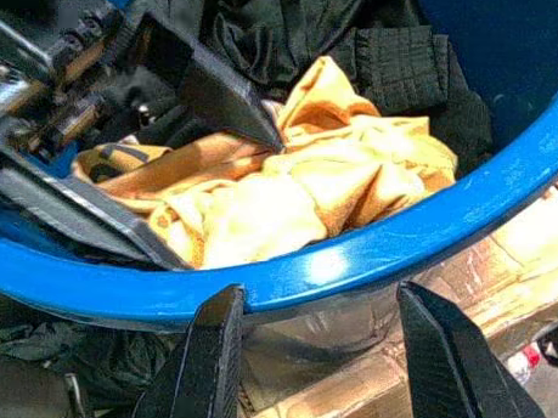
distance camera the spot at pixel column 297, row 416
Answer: Roughly 12.9 inches from the viewpoint.
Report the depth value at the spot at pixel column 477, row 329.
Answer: 3.4 inches or so.
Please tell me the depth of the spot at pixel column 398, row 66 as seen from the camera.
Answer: Estimated at 11.3 inches.
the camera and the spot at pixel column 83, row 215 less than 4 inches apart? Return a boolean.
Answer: False
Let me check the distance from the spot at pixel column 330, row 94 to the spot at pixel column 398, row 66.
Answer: Around 3.5 inches, point to point.
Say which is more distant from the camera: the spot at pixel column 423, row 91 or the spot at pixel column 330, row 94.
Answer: The spot at pixel column 423, row 91 is farther.
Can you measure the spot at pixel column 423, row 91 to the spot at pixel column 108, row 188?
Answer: roughly 7.0 inches
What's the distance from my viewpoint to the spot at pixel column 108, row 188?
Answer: Close to 8.2 inches.
